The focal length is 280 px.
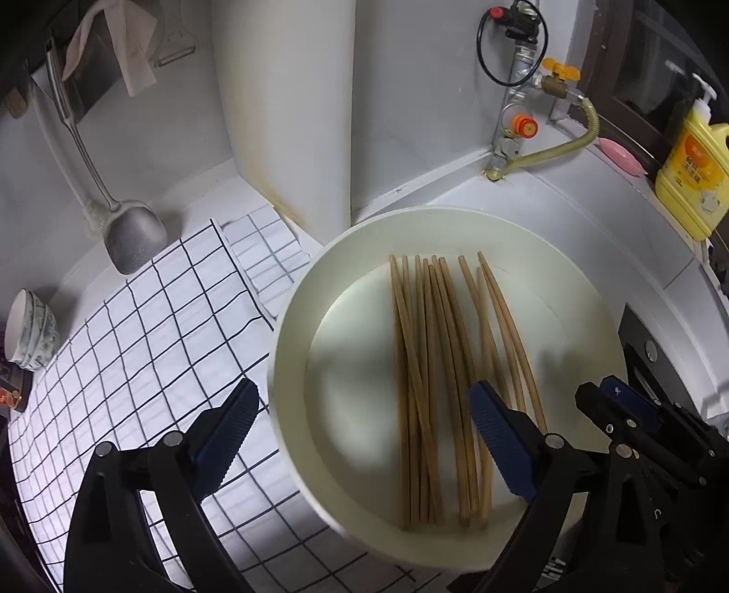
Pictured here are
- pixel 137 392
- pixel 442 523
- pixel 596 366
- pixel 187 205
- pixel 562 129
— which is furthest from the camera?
pixel 187 205

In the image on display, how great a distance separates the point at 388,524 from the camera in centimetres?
15.6

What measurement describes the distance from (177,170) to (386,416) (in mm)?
445

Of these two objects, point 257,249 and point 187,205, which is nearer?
point 257,249

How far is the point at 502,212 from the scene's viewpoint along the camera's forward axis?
370 millimetres

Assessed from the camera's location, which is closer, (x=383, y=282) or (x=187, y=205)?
(x=383, y=282)

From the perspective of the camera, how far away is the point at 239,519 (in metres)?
0.171

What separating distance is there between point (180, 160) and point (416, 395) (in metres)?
0.451

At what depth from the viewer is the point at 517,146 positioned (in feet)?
1.018

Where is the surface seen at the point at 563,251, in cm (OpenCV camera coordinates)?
(30.0, -8.1, 33.6)

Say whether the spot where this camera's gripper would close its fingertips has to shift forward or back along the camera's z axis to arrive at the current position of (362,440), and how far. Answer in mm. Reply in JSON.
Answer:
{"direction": "forward", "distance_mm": 64}

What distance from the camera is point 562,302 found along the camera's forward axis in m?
0.238

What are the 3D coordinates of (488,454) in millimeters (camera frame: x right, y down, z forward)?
(100, 120, 185)

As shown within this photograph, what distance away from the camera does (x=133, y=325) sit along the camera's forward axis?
25.8 centimetres

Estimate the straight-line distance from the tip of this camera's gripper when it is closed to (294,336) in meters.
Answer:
0.087

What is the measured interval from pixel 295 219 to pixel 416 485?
0.313 metres

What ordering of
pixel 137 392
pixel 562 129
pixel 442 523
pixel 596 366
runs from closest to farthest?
pixel 442 523
pixel 596 366
pixel 137 392
pixel 562 129

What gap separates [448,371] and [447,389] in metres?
0.015

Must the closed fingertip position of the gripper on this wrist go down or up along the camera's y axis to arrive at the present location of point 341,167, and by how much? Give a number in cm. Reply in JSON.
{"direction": "up", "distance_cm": 15.0}

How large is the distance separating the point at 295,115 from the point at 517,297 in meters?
0.279

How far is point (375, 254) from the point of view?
0.256 m

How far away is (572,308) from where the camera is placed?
22.7 cm

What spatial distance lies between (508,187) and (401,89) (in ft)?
0.968

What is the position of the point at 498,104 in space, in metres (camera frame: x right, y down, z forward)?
(0.208, -0.310, 0.314)

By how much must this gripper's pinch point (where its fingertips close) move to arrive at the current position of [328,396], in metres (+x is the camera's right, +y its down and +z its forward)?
(-0.028, 0.038, 0.081)

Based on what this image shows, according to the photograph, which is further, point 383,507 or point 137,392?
point 137,392

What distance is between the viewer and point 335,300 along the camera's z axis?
0.252 meters
